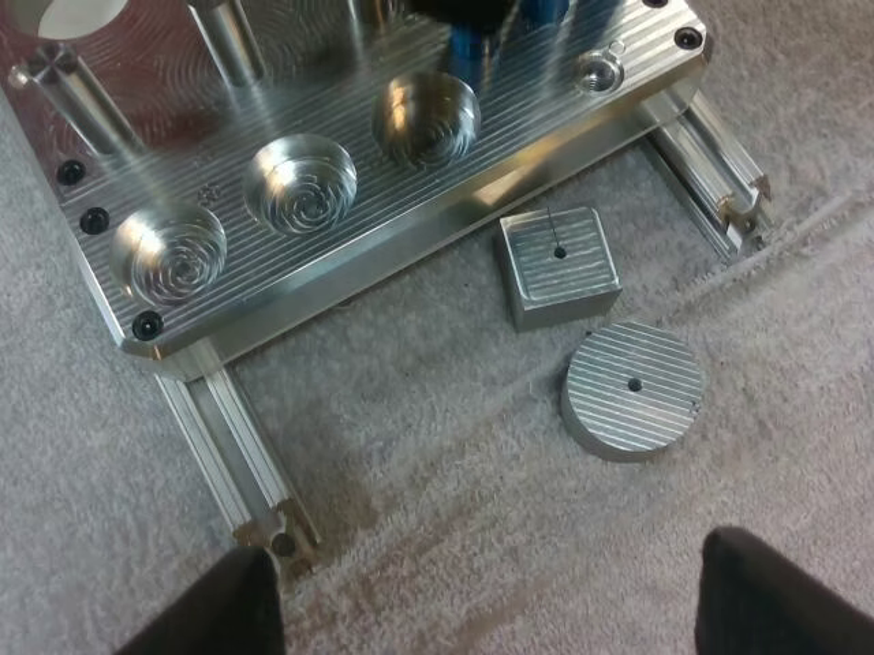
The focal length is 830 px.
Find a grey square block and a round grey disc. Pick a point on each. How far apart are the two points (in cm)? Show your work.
Grey square block: pixel (556, 262), depth ≈ 31.9 cm
Round grey disc: pixel (635, 381), depth ≈ 30.5 cm
Gap in the image plane ≈ 5.3 cm
Depth gap = 31.9 - 30.5 = 1.4 cm
Total distance = √(gap in the image plane² + depth gap²) = √(5.3² + 1.4²) = 5.5 cm
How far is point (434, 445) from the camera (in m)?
0.327
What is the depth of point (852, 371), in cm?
33.3
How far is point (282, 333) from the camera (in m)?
0.343
